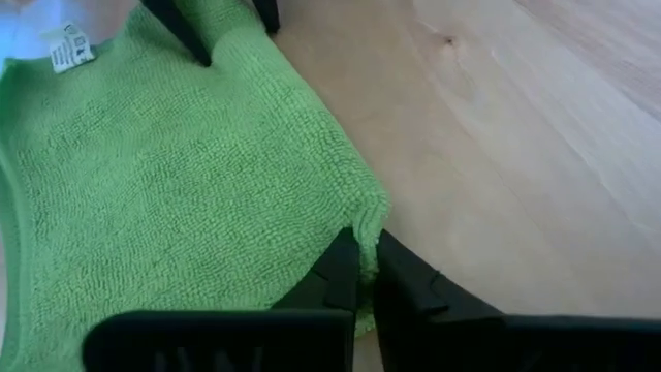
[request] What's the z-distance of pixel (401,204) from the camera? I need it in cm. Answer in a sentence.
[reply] I'd estimate 11.0 cm.
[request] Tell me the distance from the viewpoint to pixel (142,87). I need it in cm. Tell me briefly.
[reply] Around 17.3 cm.
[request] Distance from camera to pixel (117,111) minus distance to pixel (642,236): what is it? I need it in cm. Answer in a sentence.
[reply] Pixel (117,111) is farther by 8.5 cm.
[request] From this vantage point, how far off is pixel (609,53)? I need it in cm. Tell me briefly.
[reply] Approximately 10.7 cm.
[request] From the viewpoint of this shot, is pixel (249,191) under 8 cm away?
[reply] no
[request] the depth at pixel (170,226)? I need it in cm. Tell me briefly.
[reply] 14.0 cm, roughly.
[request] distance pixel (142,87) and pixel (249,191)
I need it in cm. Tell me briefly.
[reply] Best guess: 9.3 cm.
